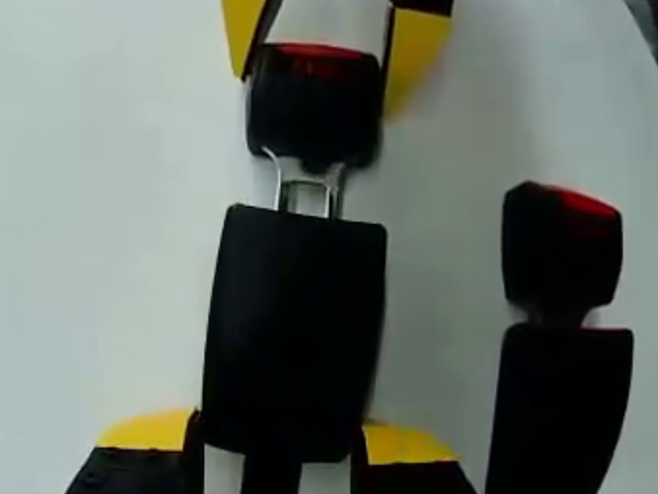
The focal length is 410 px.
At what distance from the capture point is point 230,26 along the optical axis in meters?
0.14

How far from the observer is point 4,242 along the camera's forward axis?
0.13 metres

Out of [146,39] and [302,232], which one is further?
[146,39]

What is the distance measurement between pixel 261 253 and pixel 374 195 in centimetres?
6.2

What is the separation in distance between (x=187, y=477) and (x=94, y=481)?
21mm

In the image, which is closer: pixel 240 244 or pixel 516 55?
pixel 240 244

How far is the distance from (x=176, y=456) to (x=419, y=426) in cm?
8.9

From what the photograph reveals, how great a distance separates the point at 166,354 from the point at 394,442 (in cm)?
8.2

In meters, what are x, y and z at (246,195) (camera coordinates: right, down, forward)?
(-0.031, -0.019, 0.151)

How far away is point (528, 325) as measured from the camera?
0.439 ft

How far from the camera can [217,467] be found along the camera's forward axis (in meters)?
0.12

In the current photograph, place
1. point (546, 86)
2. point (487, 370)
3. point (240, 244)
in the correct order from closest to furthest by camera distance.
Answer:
point (240, 244), point (487, 370), point (546, 86)

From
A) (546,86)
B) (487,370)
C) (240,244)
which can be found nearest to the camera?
(240,244)

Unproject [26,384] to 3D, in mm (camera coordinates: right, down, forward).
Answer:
(-111, 55, 118)

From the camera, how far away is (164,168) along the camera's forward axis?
149mm

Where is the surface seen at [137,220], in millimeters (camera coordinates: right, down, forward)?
(-72, -9, 142)

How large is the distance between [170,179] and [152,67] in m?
0.06

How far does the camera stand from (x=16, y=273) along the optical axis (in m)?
0.13

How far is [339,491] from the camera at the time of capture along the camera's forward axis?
0.415 feet

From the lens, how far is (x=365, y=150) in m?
0.15

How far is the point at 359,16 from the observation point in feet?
0.61

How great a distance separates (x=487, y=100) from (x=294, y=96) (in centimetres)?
10.1

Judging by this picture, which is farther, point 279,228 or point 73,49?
point 73,49
